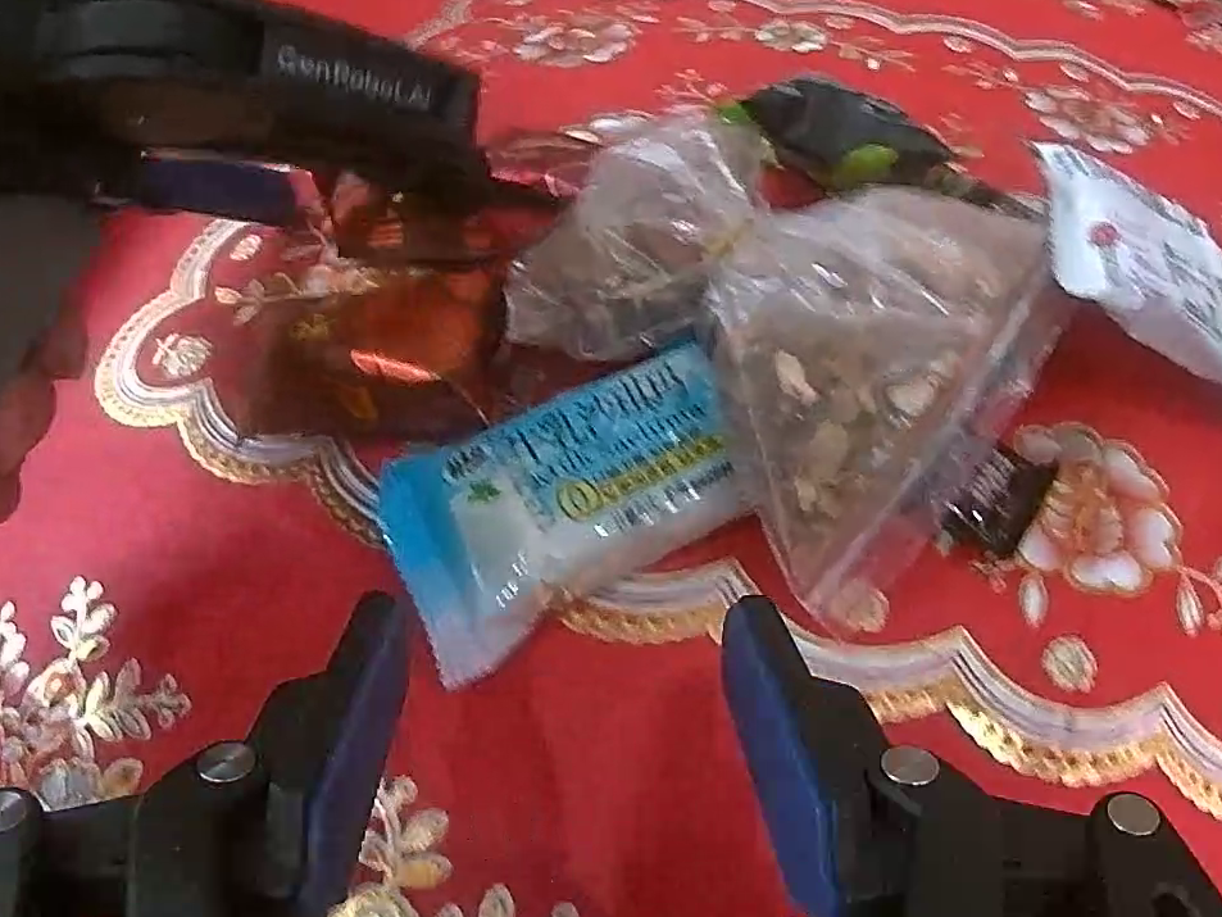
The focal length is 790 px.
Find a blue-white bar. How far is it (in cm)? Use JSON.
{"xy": [572, 473], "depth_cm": 15.1}
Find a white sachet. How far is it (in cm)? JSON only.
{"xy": [1152, 269], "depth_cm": 13.6}
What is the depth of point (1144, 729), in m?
0.116
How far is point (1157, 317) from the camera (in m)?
0.137
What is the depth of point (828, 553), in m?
0.133
